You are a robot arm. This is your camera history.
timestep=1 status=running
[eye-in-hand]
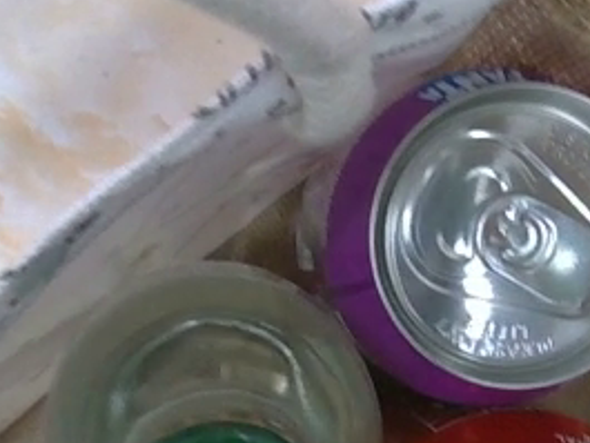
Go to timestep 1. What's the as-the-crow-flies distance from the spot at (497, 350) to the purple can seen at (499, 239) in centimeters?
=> 2.0 cm
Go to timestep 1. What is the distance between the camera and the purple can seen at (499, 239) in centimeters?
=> 15.9 cm
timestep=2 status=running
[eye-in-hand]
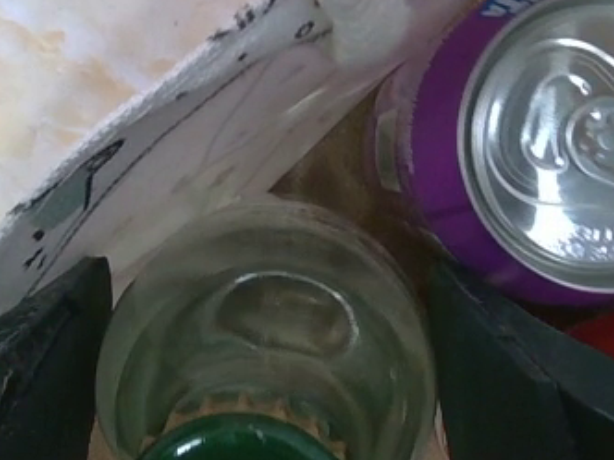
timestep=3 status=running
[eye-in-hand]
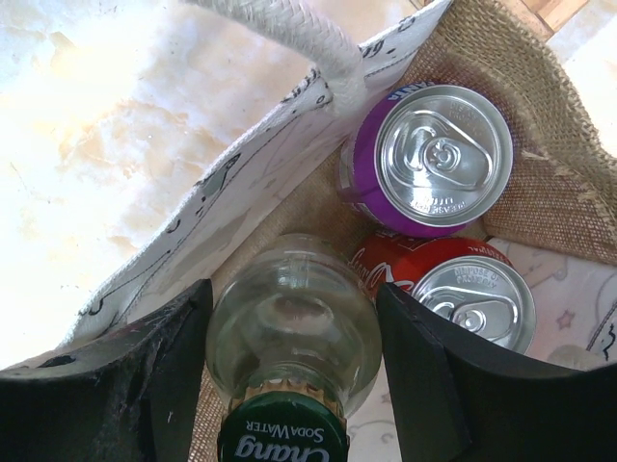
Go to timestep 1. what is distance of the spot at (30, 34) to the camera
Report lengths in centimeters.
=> 26.5 cm
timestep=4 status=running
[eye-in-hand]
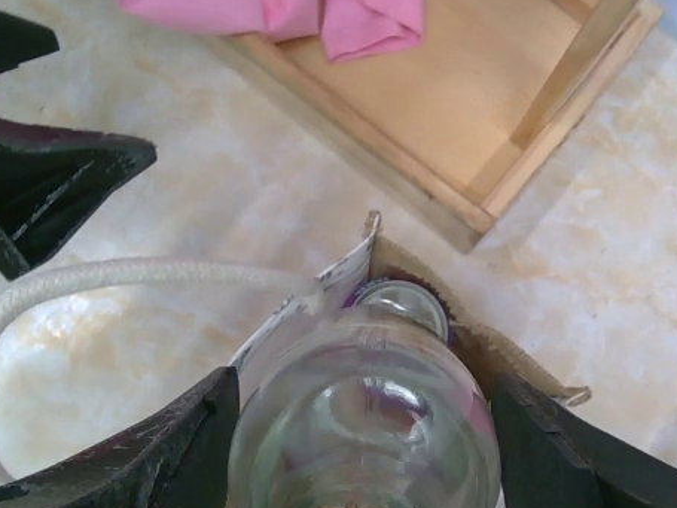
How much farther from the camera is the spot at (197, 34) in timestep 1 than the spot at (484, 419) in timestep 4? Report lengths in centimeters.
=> 14.1 cm
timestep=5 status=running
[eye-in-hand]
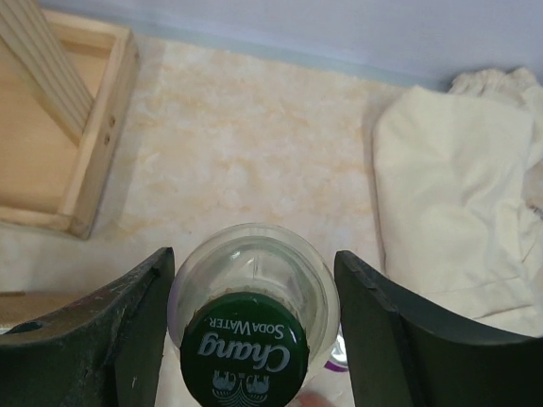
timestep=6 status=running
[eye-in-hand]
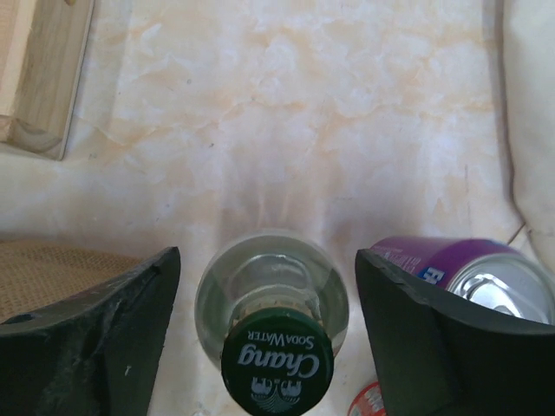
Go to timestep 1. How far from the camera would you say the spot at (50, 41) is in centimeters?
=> 26.5 cm
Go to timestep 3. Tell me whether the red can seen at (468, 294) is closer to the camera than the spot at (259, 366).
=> No
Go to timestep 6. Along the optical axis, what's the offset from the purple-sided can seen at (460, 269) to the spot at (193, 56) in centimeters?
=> 11.6 cm
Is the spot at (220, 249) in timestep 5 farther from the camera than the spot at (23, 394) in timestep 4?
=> No
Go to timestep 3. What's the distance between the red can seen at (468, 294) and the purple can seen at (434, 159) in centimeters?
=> 5.4 cm
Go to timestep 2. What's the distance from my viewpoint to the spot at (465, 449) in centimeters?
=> 12.4 cm
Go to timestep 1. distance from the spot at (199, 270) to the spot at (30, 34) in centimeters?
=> 13.7 cm
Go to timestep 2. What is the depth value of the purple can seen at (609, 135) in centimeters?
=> 12.6 cm
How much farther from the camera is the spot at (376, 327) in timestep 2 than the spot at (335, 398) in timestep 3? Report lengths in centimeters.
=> 3.1 cm
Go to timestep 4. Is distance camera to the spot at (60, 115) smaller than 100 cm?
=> Yes
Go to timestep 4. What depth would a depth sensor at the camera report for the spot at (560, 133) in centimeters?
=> 40.2 cm
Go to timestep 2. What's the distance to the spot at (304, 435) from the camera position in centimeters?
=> 9.8 cm
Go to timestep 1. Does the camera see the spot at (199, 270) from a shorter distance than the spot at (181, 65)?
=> Yes
